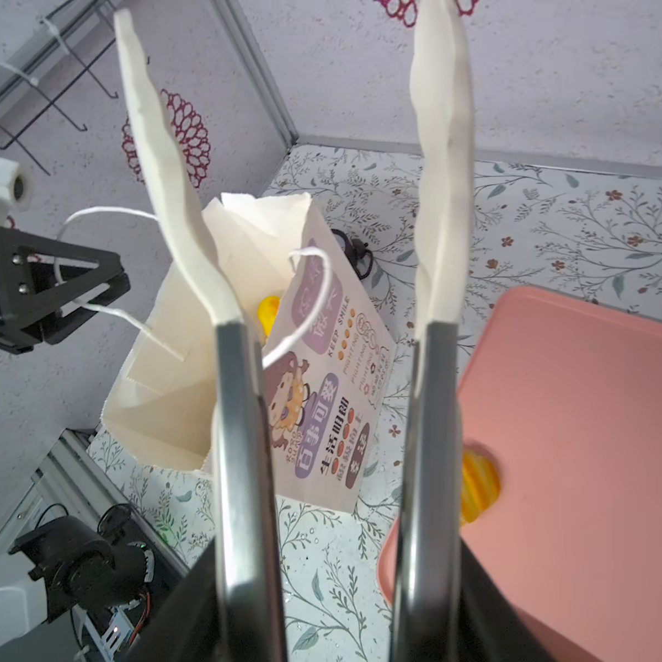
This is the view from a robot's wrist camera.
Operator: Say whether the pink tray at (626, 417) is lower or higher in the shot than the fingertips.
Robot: The pink tray at (626, 417) is higher in the shot.
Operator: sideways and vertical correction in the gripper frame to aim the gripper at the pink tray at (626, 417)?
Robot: You'd move 30.1 centimetres to the right and 16.7 centimetres down.
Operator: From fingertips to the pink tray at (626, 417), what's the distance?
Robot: Looks like 41.7 centimetres.
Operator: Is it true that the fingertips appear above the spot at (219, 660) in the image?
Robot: Yes.
